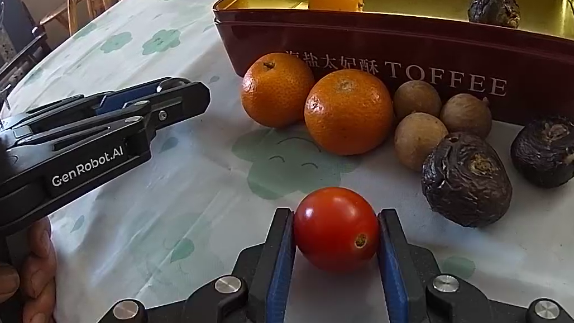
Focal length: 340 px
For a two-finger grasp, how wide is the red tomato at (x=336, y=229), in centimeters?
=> 2.7
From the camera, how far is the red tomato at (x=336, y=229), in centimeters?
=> 10.1
